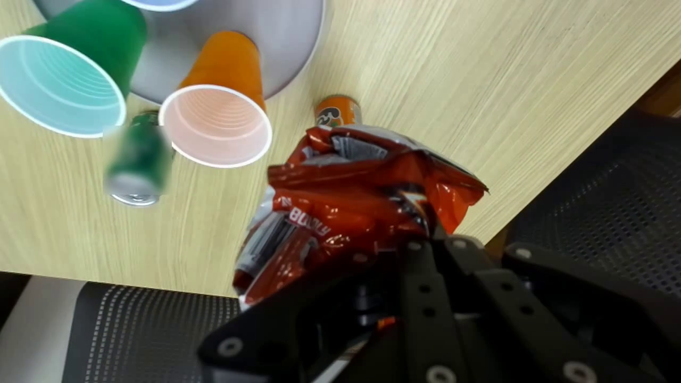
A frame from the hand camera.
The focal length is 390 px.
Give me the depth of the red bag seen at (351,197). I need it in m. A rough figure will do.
Around 0.14 meters.
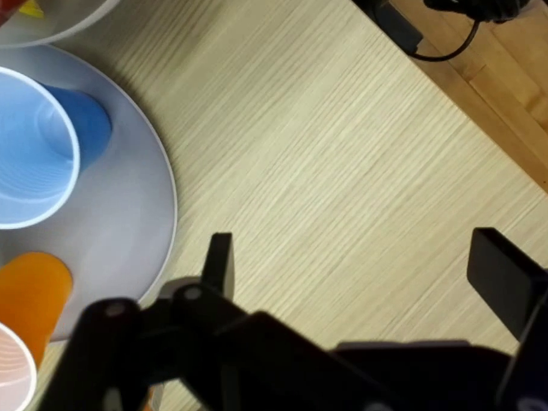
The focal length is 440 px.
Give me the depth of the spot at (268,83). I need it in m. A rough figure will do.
Around 0.37 meters.
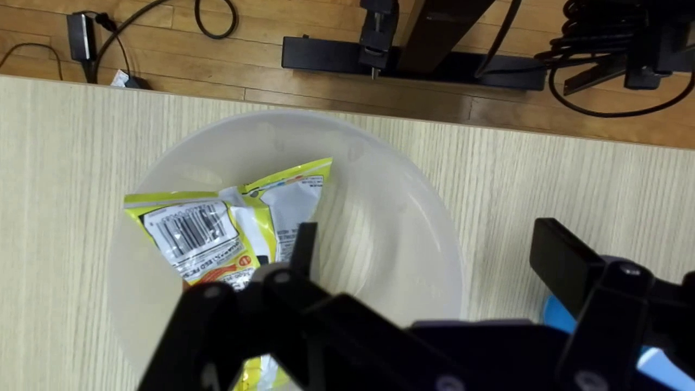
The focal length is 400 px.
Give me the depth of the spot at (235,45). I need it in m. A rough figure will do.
Around 1.00 meters.
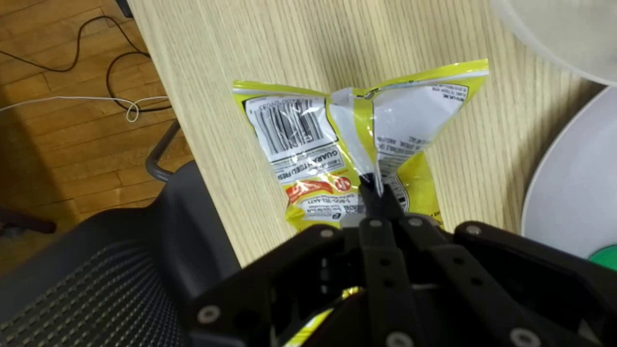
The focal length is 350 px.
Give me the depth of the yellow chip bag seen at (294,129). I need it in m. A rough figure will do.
Around 0.16 meters.
